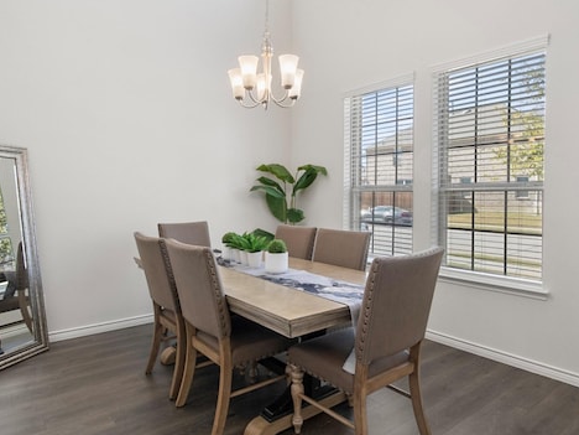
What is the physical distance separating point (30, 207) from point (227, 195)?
190cm

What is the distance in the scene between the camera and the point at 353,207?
4.55 metres

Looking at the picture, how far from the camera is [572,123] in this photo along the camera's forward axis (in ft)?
9.04

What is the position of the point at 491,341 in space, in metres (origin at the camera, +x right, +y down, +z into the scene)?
(1.59, 0.97, 3.27)

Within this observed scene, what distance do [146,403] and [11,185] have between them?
6.80ft

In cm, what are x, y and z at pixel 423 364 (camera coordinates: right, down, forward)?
(100, 110, 312)

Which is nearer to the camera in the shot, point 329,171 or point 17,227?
point 17,227

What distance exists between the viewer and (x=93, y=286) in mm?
3846

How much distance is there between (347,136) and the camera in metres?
4.50

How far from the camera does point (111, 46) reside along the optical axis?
383cm

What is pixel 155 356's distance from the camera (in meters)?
2.93

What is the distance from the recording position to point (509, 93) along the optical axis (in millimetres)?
3116

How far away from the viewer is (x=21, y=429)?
91.0 inches

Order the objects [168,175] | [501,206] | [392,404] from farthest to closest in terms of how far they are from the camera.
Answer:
[168,175], [501,206], [392,404]

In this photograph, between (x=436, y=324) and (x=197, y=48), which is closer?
(x=436, y=324)

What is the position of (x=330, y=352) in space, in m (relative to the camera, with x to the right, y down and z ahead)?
(0.21, 0.67, 2.07)

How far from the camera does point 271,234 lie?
4.78 m

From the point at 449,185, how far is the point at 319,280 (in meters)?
1.76

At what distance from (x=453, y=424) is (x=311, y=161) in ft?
10.6

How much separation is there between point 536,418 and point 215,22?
14.7 feet

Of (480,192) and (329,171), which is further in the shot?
(329,171)

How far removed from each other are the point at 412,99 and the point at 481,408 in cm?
258

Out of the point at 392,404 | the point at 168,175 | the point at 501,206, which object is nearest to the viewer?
the point at 392,404
